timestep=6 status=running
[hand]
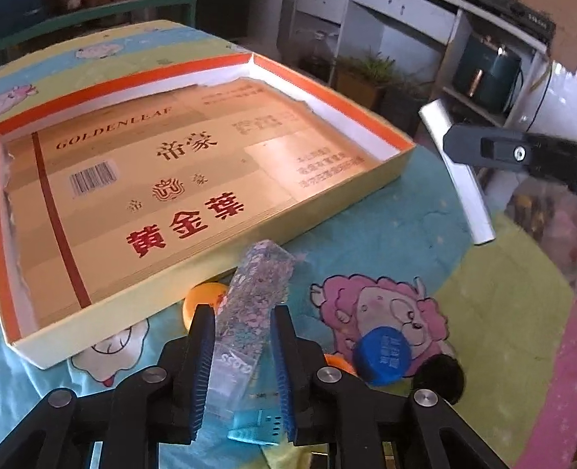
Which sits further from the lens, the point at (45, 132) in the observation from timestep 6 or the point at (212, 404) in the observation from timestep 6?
the point at (45, 132) in the observation from timestep 6

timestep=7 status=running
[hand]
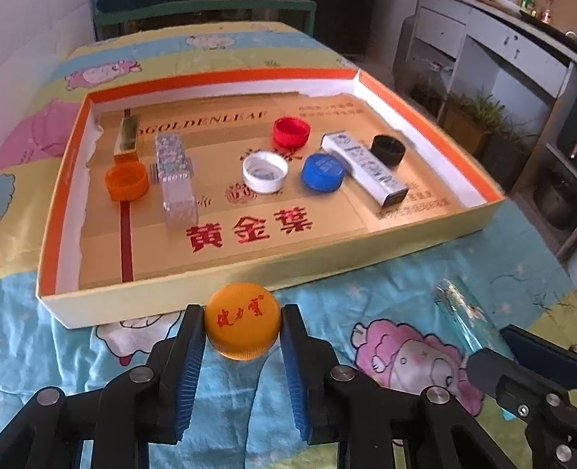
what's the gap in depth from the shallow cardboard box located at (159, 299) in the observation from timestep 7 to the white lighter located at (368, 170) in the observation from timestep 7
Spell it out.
ninety-three millimetres

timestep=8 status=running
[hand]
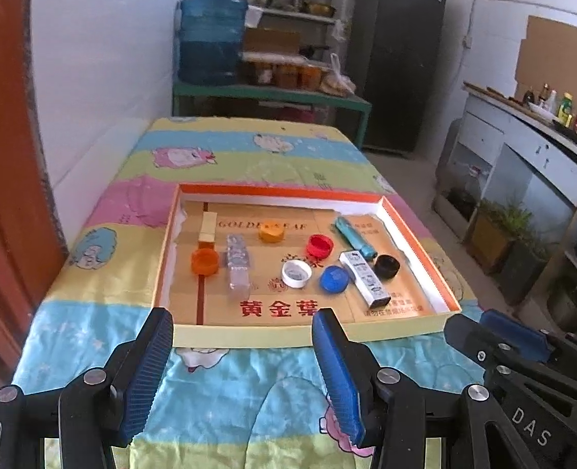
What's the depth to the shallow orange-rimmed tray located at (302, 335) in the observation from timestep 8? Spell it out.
two hundred fifty-three millimetres

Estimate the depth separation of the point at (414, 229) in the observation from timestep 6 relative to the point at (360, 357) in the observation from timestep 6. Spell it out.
eighty millimetres

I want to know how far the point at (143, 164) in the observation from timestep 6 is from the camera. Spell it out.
two hundred ten millimetres

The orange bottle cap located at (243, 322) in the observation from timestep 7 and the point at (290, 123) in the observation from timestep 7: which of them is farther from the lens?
the point at (290, 123) in the observation from timestep 7

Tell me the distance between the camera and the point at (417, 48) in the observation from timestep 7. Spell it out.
one thousand three hundred eighteen millimetres

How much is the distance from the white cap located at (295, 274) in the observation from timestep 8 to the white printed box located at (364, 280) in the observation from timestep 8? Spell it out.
seventy-six millimetres

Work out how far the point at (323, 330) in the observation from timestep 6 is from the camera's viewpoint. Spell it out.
one hundred fifty-nine millimetres

